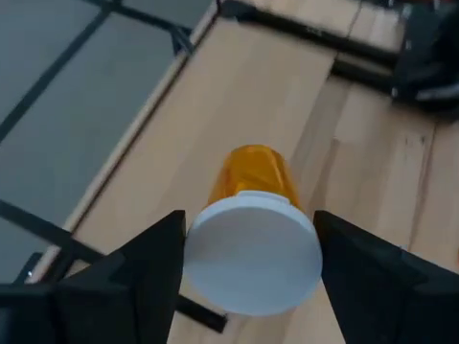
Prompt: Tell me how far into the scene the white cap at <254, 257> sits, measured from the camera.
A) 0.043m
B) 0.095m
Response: B) 0.095m

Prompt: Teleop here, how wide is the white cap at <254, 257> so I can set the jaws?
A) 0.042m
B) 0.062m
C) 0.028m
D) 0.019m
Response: A) 0.042m

